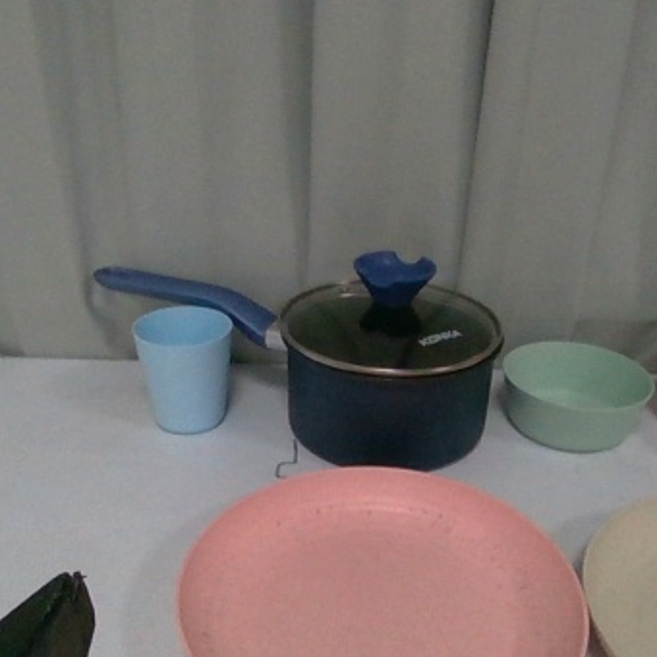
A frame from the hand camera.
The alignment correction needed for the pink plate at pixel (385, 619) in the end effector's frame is 1.2 in right and 10.1 in down.
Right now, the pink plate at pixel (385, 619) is 14.3 in from the gripper tips.
